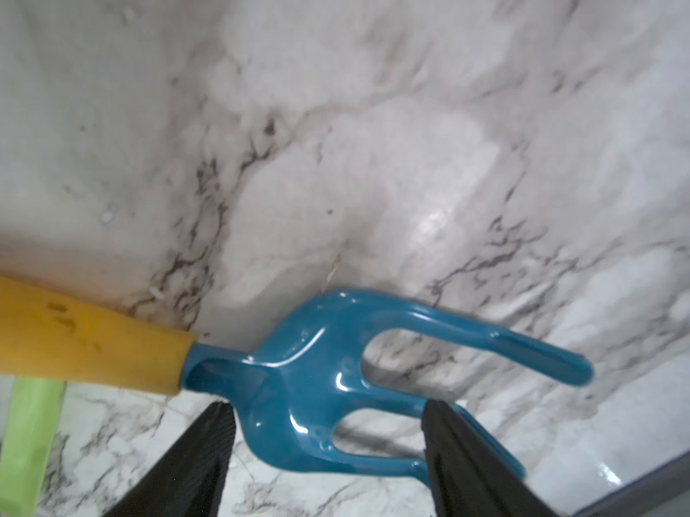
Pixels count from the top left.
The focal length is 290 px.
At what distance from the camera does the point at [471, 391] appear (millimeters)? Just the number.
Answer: 114
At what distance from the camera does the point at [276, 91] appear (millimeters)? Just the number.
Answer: 70
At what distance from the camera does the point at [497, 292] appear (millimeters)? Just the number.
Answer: 98
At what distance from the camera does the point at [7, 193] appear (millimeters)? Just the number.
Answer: 71
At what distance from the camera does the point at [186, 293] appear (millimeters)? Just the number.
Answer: 87
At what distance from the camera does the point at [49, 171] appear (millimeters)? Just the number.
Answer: 70
